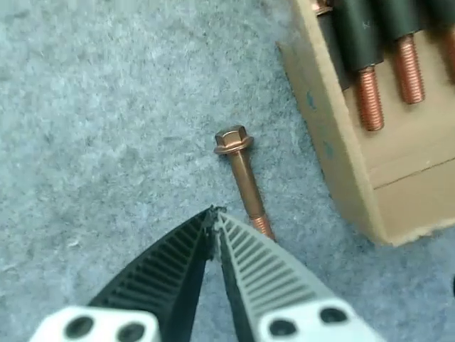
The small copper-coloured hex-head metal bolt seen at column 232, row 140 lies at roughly 15 cm from the camera.
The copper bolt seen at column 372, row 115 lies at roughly 16 cm from the camera.
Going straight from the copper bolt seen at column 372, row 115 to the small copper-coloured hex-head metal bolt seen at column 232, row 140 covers 7 cm.
